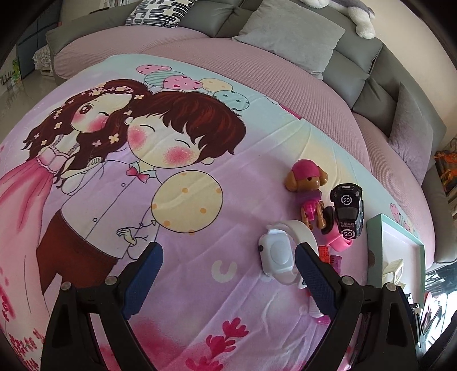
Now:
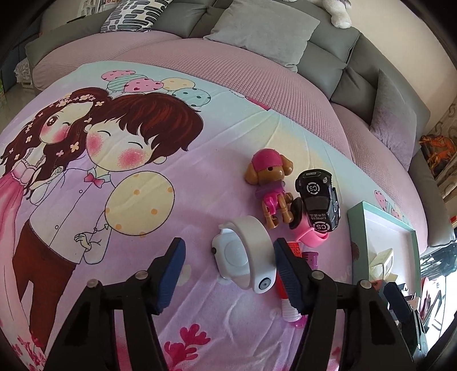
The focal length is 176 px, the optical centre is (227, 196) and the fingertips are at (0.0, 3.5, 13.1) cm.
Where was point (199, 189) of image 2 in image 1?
[245, 192]
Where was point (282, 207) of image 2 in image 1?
[319, 214]
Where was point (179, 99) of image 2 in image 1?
[220, 101]
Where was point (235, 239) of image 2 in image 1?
[279, 240]
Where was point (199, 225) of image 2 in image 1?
[245, 225]
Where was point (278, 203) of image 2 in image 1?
[316, 211]
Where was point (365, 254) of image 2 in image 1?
[380, 262]
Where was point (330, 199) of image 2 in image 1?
[358, 211]
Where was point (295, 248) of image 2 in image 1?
[325, 251]
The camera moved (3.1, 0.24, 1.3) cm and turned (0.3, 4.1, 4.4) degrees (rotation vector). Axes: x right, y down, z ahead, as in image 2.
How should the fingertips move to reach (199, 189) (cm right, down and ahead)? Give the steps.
In image 1: (245, 192)
Lens distortion: small
Corrected for the turn = (245, 192) rotated by (-0.3, -4.1, -4.4) degrees = (232, 192)
Disparity in x = 232 - 199 = 33 px
Pixels from centre = 232 - 227 = 5 px
Depth = (focal length × move right - pixels from centre × move ahead) / disparity = (176 × 3.1 - 5 × 1.3) / 33 = (545.6 - 6.5) / 33 = 539.1 / 33 = 16.3 cm
Right of the camera = (x - centre x) × depth / focal length = (199 - 227) × 16.3 / 176 = -2.6 cm
Down from the camera = (y - centre y) × depth / focal length = (189 - 196) × 16.3 / 176 = -0.6 cm
Offset = (right, down, depth) - fingertips = (-2.6, -0.6, 16.3) - (0.0, 3.5, 13.1) = (-2.6, -4.1, 3.2) cm
Would the fingertips close on that exact spot? no
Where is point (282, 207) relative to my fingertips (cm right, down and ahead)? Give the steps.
In image 1: (319, 214)
Lens distortion: too large to triangulate
Estimated depth ≈ 14.6 cm
Right of the camera ≈ 4.8 cm
Down from the camera ≈ 0.9 cm
Offset = (right, down, depth) - fingertips = (4.8, 0.9, 14.6) - (0.0, 3.5, 13.1) = (4.8, -2.6, 1.5) cm
Would the fingertips close on that exact spot? no
